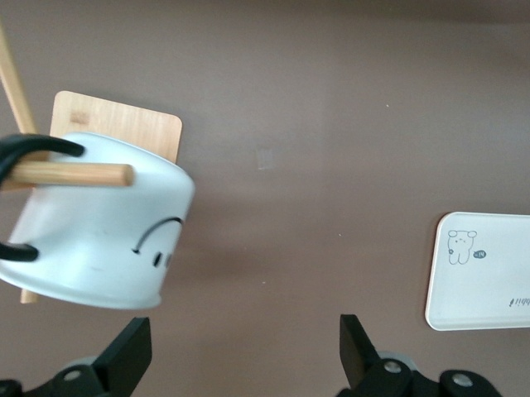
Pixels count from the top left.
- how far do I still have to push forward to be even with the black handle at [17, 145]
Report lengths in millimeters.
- ~20 millimeters
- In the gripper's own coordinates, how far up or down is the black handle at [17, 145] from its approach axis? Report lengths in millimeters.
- 92 millimeters up
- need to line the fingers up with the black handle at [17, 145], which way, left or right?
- Left
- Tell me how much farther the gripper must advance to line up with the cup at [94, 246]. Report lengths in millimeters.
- ~57 millimeters
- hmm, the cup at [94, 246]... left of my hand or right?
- Left
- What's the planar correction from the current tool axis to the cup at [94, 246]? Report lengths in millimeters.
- 108 millimeters left / 27 millimeters up
